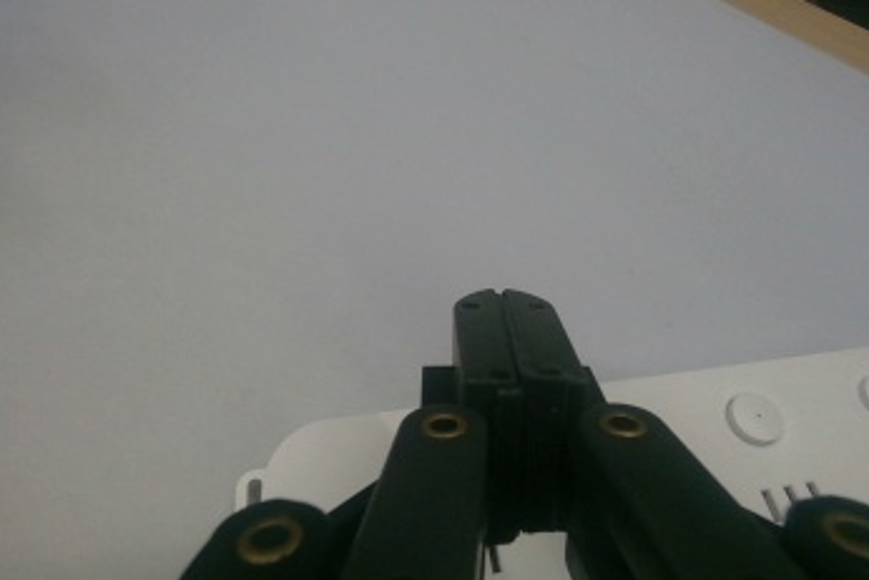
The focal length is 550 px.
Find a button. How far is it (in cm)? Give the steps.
Location: (754, 420)
Opposite edges: (729, 420), (782, 420)
Size in the image = 782 - 729 = 53 px
True size ≈ 1.5 cm
Depth = focal length × true size / size in the image = 550 × 1.5 / 53 = 15.6 cm
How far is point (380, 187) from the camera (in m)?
0.232
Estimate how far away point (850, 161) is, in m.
0.262
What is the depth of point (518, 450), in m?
0.074
